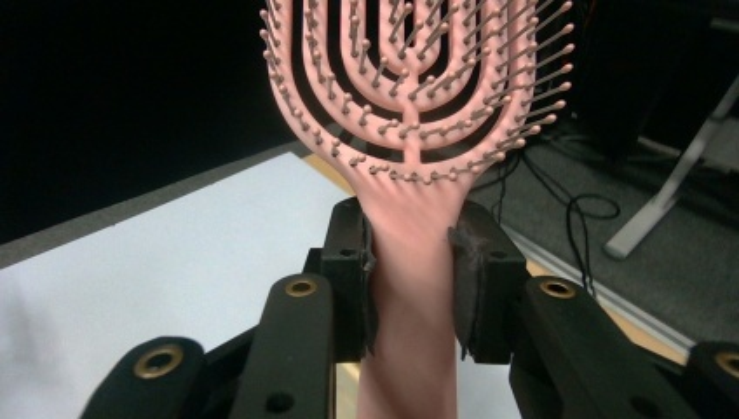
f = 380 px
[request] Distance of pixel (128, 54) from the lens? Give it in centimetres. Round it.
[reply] ~116 cm
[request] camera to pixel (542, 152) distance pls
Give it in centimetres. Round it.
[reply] ~175 cm
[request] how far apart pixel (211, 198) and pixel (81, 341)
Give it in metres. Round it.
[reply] ~0.21 m
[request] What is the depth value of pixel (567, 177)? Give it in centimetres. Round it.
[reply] ~161 cm
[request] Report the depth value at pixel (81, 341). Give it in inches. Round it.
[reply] ~13 in
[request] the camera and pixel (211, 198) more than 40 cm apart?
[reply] Yes
